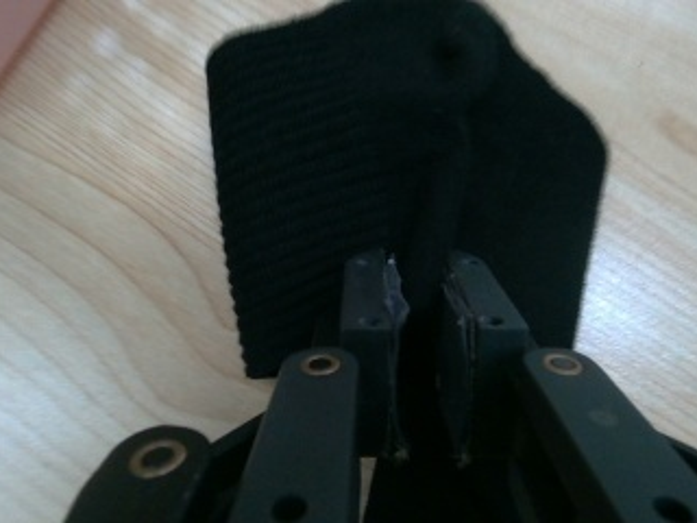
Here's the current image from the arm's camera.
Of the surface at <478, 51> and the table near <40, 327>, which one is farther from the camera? the table near <40, 327>
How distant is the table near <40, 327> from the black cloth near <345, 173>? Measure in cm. 9.3 cm
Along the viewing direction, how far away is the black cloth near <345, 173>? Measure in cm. 9.9 cm
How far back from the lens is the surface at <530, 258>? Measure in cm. 10.1 cm
